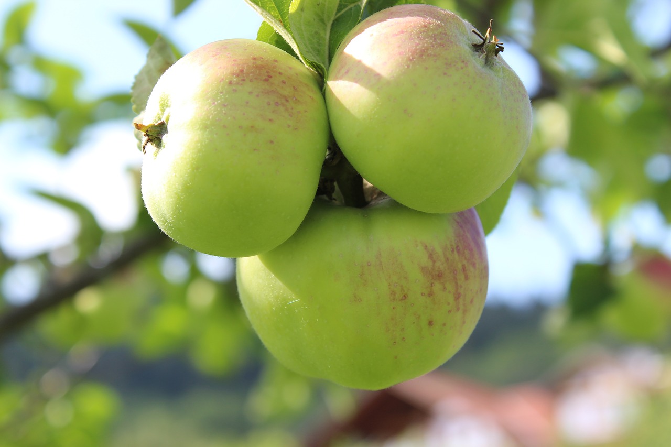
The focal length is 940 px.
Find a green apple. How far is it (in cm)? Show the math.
Position in the image: (368, 292)
Endpoints: (247, 312), (486, 272)
Apparent size = sqrt((486 - 247)^2 + (312 - 272)^2) = 242 px
Physical size: about 6.8 cm
Distance = focal length * physical size / apparent size = 940 * 6.8 / 242 = 26.4 cm
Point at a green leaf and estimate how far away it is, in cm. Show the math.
Position in the image: (151, 72)
Endpoints: (133, 110), (166, 41)
Apparent size = sqrt((166 - 133)^2 + (110 - 41)^2) = 76 px
Physical size: about 2.3 cm
Distance = focal length * physical size / apparent size = 940 * 2.3 / 76 = 28.4 cm
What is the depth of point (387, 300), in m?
0.255
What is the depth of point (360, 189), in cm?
27.9
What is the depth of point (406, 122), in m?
0.233
